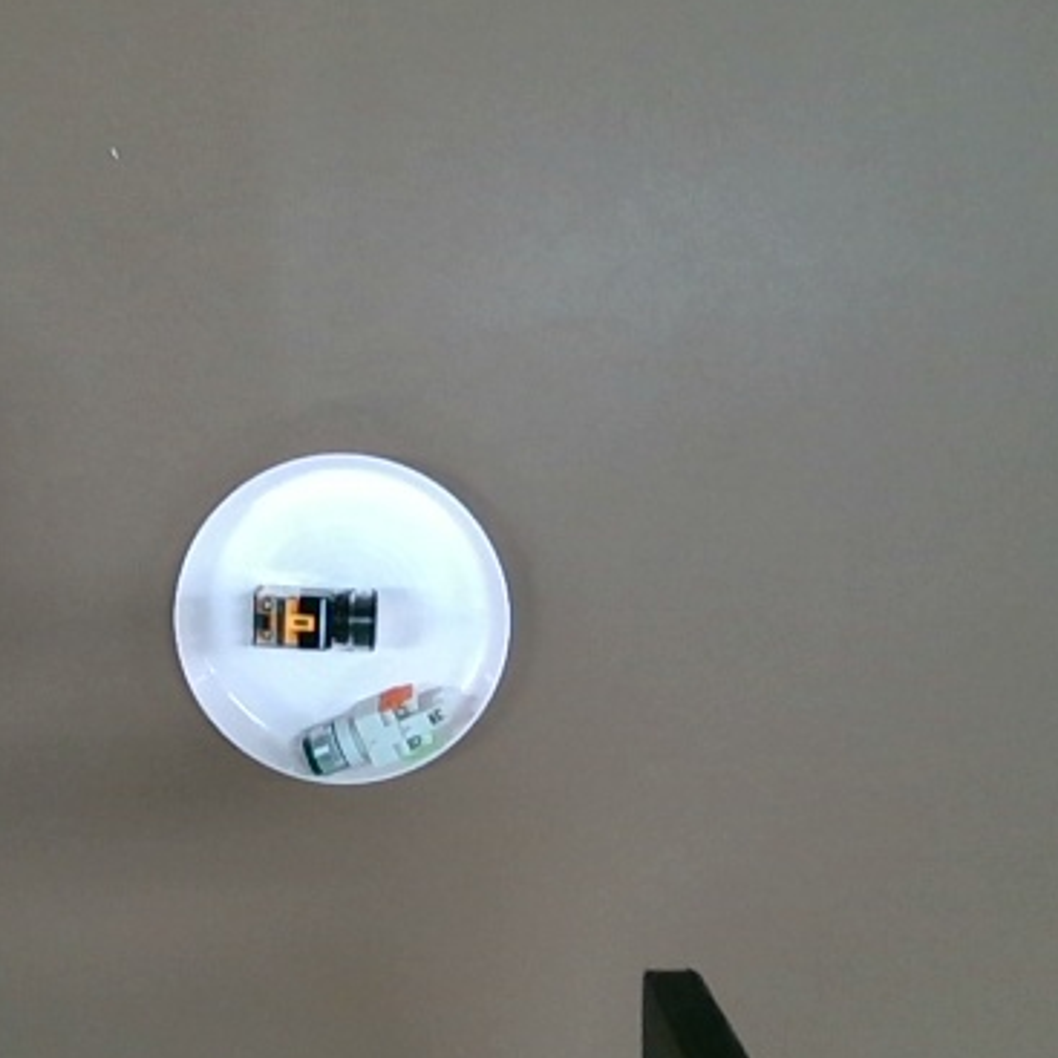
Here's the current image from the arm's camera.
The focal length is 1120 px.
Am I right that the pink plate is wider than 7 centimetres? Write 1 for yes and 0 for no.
1
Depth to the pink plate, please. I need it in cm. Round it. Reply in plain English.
The camera sees the pink plate at a depth of 61 centimetres.
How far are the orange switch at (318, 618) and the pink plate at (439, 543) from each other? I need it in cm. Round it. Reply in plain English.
In the real scene, the orange switch and the pink plate are separated by 8 centimetres, point to point.
